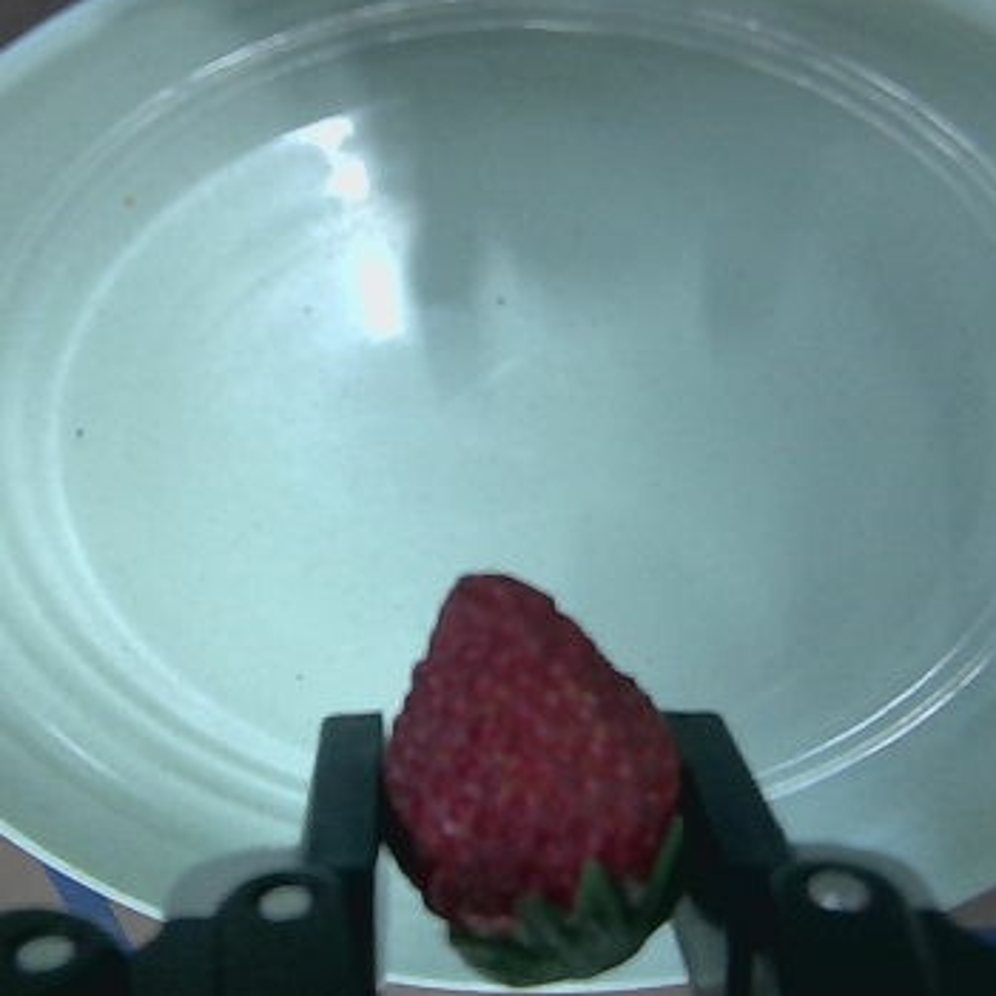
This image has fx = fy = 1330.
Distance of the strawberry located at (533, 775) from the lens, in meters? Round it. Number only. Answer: 0.13
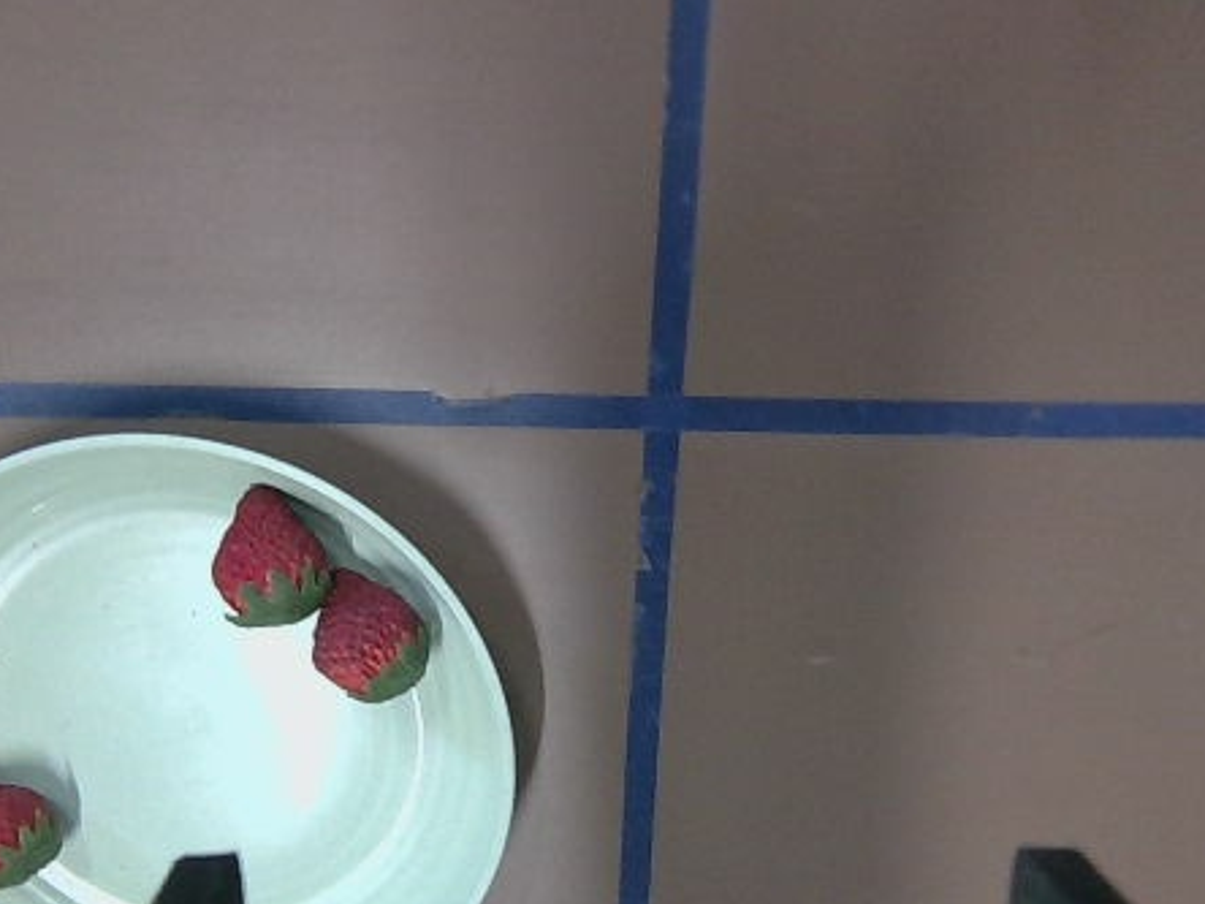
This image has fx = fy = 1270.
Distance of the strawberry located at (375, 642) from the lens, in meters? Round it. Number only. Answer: 0.34
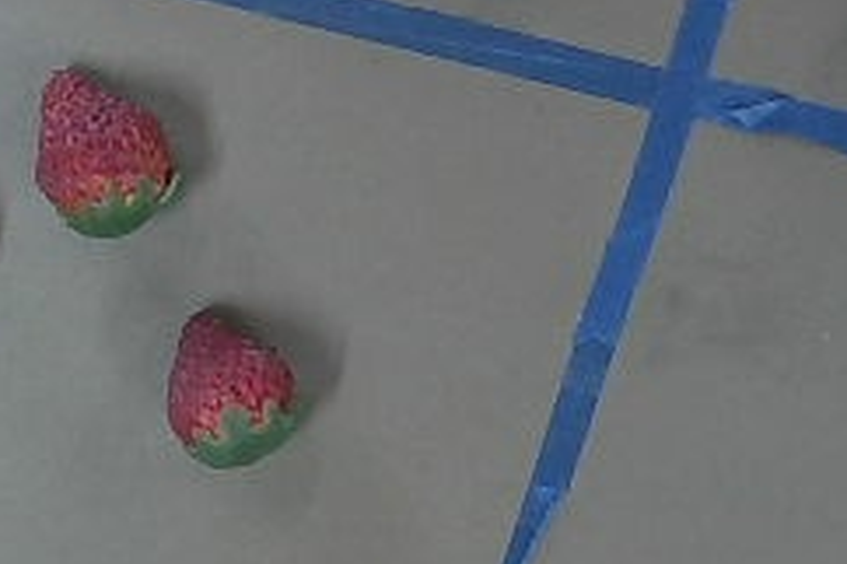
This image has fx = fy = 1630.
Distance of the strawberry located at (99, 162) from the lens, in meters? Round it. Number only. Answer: 0.36
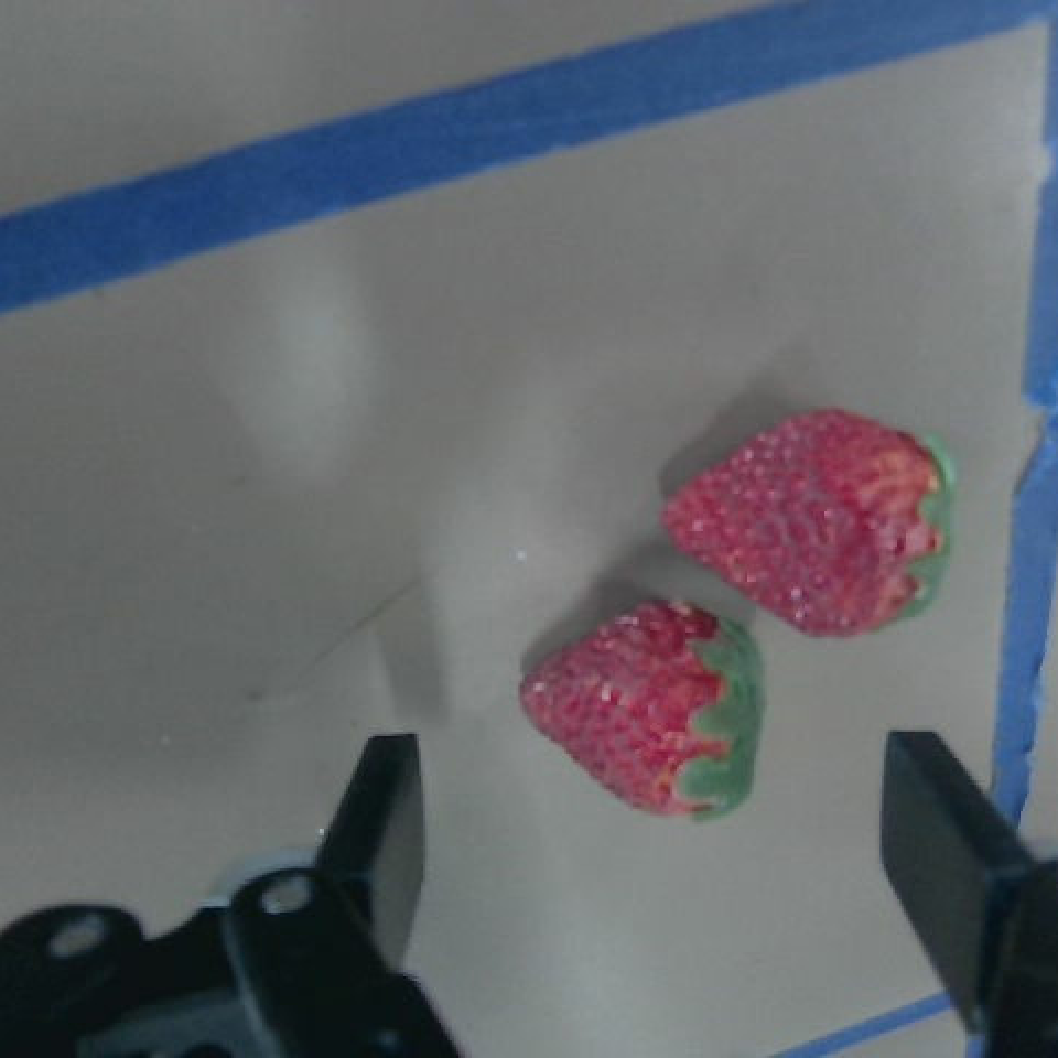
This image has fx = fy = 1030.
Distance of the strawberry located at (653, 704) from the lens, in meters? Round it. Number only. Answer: 0.14
